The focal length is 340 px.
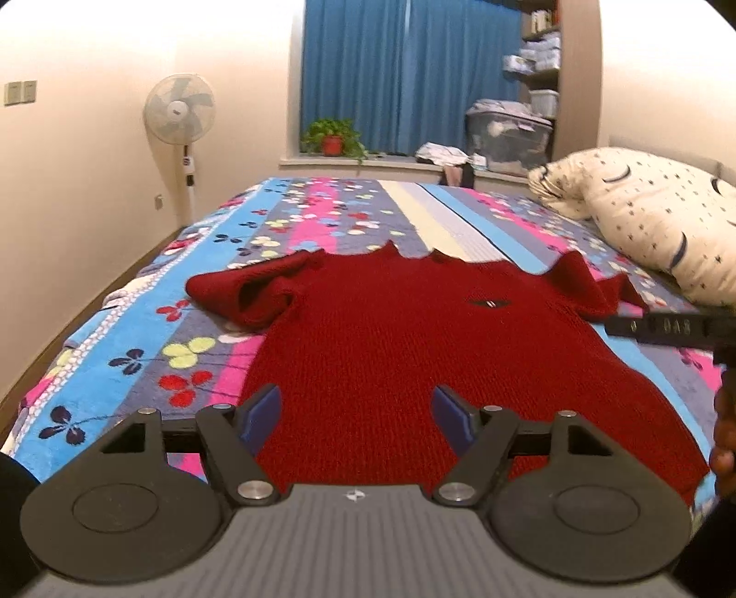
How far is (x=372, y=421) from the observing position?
1.007ft

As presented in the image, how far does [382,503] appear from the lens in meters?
0.057

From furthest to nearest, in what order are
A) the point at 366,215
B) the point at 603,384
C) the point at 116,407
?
the point at 366,215 → the point at 603,384 → the point at 116,407

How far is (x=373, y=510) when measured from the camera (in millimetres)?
55

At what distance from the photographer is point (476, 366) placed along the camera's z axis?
380mm

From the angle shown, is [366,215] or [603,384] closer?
[603,384]

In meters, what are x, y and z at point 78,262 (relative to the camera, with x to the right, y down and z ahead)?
(-1.269, -0.204, 1.157)

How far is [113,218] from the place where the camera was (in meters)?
1.397

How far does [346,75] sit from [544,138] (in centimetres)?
161.5

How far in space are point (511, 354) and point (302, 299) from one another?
296mm

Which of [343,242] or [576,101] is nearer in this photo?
[343,242]

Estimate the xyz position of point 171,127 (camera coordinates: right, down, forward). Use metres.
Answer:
(-1.076, -1.042, 1.559)

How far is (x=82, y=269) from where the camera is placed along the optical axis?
3.907 feet

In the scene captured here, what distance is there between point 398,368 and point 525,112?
253.6cm

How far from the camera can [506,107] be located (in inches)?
79.57

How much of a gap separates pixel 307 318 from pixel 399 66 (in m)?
2.698

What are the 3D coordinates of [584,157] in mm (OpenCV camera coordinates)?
(1057, -706, 1231)

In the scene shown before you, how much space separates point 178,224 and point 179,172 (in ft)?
1.306

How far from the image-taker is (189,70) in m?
1.642

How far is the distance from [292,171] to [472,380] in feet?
6.744

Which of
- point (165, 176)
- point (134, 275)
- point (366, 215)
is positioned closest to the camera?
point (366, 215)

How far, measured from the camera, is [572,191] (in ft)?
4.321
